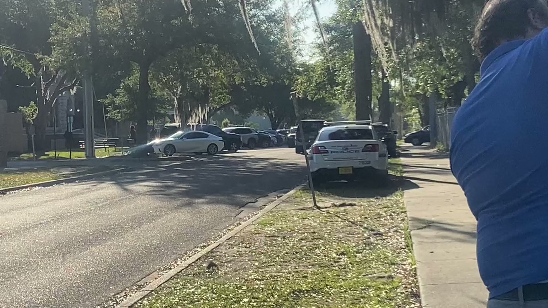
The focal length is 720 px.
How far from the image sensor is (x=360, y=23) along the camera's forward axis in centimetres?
1989

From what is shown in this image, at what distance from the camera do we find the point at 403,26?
28.9 feet

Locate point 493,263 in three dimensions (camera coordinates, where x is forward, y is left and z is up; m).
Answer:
(2.47, -0.75, -0.38)

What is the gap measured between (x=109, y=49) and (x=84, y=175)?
10849 mm

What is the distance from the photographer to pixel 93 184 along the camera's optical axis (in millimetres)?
19391

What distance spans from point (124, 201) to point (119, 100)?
33415 millimetres

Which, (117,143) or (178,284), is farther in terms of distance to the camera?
(117,143)

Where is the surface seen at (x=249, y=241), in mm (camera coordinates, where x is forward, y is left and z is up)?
(9430, 325, -1139)

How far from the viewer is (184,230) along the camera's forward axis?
35.8ft

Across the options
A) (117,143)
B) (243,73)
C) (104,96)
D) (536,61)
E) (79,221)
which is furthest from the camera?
(104,96)

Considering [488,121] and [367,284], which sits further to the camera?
[367,284]

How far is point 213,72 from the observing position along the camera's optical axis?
36.0m

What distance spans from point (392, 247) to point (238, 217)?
165 inches

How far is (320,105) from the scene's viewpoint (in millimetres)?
76375

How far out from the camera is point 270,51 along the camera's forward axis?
73.8 feet

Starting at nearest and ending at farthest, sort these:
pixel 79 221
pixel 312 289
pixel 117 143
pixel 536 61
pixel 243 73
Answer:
pixel 536 61, pixel 312 289, pixel 79 221, pixel 243 73, pixel 117 143

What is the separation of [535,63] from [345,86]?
37050 mm

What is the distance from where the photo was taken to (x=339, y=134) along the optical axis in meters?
16.9

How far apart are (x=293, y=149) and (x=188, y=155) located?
7859 millimetres

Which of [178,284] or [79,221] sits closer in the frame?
[178,284]

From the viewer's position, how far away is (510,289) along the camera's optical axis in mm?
2418

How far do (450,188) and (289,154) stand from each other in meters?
18.8

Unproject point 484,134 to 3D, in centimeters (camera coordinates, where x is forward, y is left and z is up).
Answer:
(249, -73, 7)
